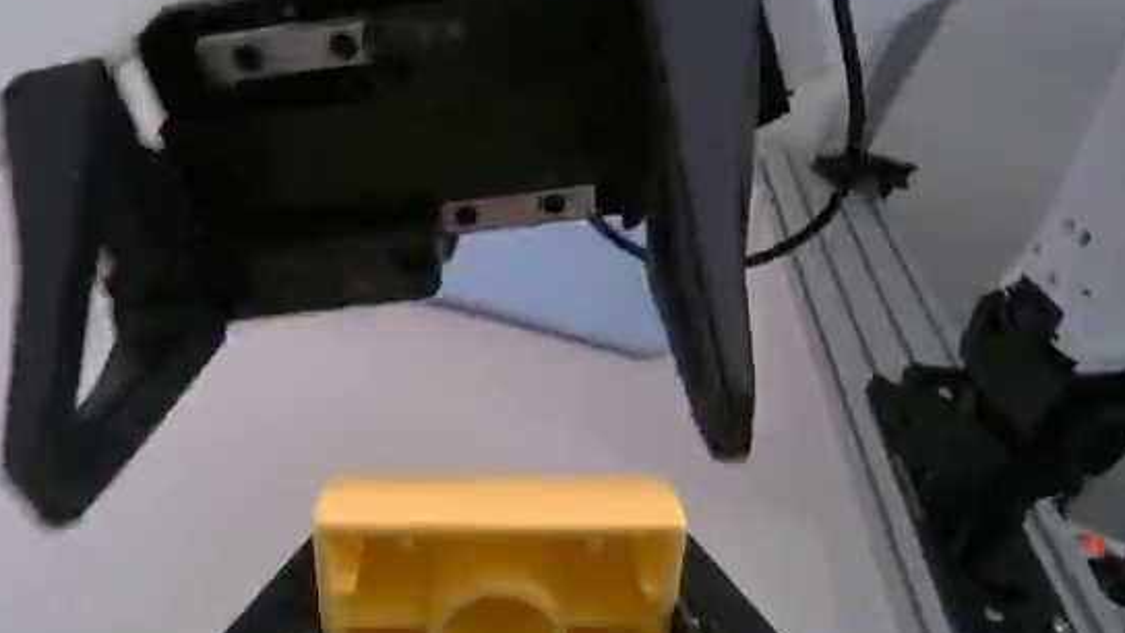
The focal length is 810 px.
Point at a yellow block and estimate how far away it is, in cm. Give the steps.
Position in the image: (501, 598)
Edges: (321, 619), (671, 619)
Size in pixels = 671 − 321 = 350 px
Actual size ≈ 3.2 cm
Distance from the camera = focal length × actual size / size in pixels = 810 × 3.2 / 350 = 7.4 cm
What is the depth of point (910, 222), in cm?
94.9
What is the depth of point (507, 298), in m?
0.633
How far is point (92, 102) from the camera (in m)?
0.138
